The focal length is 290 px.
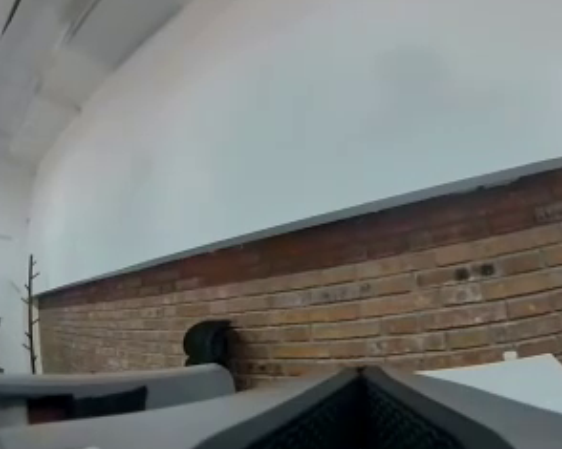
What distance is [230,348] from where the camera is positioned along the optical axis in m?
1.12

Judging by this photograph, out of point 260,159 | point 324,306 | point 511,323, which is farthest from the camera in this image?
point 260,159

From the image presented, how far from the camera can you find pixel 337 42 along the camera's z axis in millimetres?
897

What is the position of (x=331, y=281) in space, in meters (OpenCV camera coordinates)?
(0.156, 0.184, 0.905)

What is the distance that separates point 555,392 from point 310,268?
0.78 meters

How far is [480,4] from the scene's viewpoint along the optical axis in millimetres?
608

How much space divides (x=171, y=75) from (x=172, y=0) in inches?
29.06

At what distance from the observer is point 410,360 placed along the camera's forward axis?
0.71 m

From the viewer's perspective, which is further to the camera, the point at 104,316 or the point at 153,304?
the point at 104,316

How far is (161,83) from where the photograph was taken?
162.6cm

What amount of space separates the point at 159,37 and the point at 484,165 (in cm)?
223.4

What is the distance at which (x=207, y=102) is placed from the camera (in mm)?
1271

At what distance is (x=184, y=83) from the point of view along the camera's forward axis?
57.02 inches

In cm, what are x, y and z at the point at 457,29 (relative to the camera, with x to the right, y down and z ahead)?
(48.0, -59.0, 64.4)

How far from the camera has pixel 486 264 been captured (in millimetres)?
626

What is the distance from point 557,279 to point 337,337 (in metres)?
0.66

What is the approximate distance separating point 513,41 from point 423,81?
0.29 meters

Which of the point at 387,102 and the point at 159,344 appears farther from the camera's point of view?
the point at 159,344

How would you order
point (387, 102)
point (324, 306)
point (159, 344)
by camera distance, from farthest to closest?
point (159, 344) > point (324, 306) > point (387, 102)

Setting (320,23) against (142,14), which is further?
(142,14)

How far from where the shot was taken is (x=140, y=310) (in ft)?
5.24

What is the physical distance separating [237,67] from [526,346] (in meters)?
1.45

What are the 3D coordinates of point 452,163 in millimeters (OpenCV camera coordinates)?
(407, -154, 607)
